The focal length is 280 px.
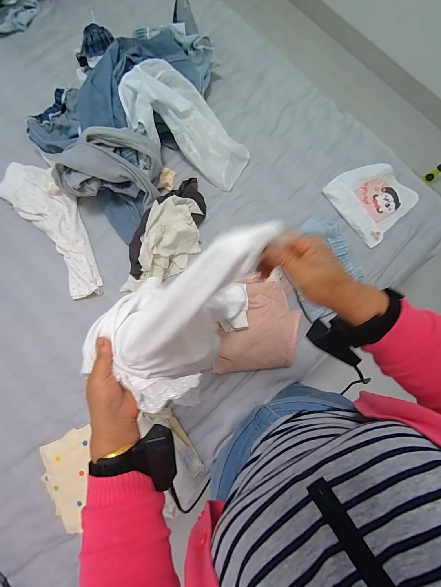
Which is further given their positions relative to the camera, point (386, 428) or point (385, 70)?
point (385, 70)

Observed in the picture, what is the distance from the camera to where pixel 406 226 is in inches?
34.09

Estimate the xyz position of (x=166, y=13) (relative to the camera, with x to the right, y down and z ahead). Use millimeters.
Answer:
(-191, -973, 1022)

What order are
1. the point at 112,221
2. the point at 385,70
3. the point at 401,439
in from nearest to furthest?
the point at 401,439 → the point at 112,221 → the point at 385,70

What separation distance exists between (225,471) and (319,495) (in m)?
0.258

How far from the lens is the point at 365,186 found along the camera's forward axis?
880 millimetres

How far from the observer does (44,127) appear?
86.9cm

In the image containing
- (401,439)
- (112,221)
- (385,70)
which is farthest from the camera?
(385,70)

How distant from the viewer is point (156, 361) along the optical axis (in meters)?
0.369

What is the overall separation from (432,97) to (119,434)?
207.0 centimetres

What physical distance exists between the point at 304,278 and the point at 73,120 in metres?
0.937

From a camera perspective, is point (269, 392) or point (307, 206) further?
point (307, 206)

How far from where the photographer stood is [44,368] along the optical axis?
73.8cm

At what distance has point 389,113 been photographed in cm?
168.2

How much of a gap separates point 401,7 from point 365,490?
2.102m

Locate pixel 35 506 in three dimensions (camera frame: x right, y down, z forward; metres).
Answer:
(-0.469, 0.541, 0.663)

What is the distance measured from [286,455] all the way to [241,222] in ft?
2.158

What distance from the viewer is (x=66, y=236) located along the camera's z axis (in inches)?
31.19

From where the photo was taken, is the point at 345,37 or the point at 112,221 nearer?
the point at 112,221

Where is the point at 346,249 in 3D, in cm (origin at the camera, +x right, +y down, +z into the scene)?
(32.6, -11.2, 75.1)

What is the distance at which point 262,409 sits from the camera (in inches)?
17.62

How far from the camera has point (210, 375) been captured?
2.478 feet

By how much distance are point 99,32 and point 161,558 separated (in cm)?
122.7
